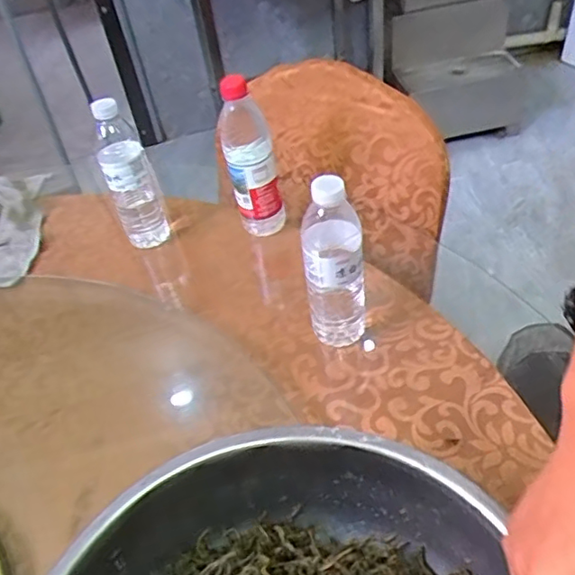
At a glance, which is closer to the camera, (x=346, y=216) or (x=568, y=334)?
(x=346, y=216)

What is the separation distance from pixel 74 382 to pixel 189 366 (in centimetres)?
14.0

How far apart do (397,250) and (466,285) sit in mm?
947

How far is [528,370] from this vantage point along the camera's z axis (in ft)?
3.930

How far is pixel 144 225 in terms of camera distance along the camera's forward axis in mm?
843

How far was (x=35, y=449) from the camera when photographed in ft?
2.097

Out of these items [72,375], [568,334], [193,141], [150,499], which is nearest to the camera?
[150,499]

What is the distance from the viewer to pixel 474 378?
632 mm

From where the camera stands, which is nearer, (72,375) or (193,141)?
(72,375)

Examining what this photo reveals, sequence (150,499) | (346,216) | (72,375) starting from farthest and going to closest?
1. (72,375)
2. (346,216)
3. (150,499)

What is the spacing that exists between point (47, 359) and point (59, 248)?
0.244 metres

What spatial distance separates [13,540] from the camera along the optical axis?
563 millimetres

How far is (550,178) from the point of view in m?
1.933

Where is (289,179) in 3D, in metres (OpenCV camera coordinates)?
(0.004, -0.171, 0.915)

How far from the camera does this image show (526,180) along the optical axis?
6.378 ft

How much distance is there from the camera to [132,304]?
749 millimetres

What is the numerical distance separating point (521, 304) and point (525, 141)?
685 mm

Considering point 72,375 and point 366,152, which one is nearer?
point 72,375

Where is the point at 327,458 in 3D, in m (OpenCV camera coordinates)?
(0.030, 0.130, 0.438)

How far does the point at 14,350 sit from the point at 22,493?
21.1 centimetres

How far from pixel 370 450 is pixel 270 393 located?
0.230 metres

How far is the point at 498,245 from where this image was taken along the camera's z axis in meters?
1.803

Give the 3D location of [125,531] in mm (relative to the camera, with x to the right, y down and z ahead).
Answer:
(-117, 176, 417)
